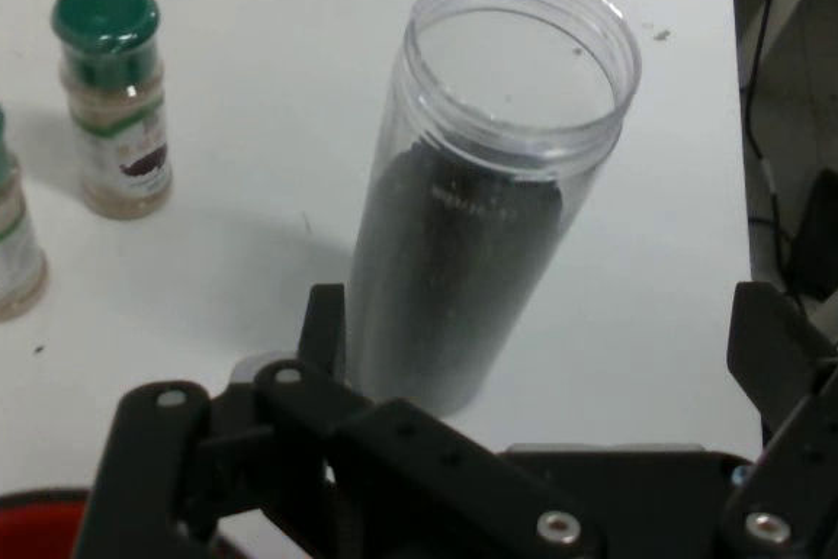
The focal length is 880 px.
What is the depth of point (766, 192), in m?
1.156
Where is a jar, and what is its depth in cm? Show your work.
Pixel: (105, 18)
Edge pixels: (68, 105), (163, 89)
Apparent span = √((163 − 68)² + (105 − 89)²) = 96 px
Real span ≈ 3.5 cm
Depth = focal length × real span ÷ apparent span = 880 × 3.5 ÷ 96 = 32.1 cm
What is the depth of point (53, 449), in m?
0.322
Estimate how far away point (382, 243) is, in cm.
27.6
